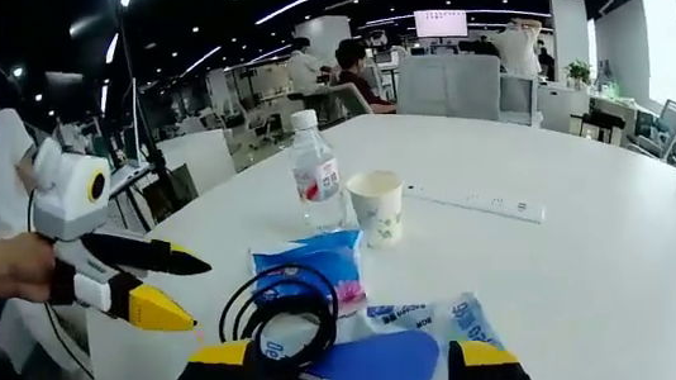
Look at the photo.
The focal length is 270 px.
Operator: Planning a pinch grasp on the paper cup: how wide is it? Reply in plain English.
Robot: Something like 2.2 inches.
Operator: For the log: distance between the white power strip at (x=518, y=209) and the paper cup at (x=380, y=218)? Reply in plain English.
Robot: Roughly 9.7 inches in a straight line.
Operator: The paper cup, length end to end? Reply in plain English.
Robot: Approximately 4.0 inches.
Operator: How far from the camera would you say the white power strip is? Reply in plain English.
Robot: Looks like 14.9 inches.
Operator: What's the camera depth reading for the paper cup? Reply in plain English.
Robot: It's roughly 13.0 inches from the lens.
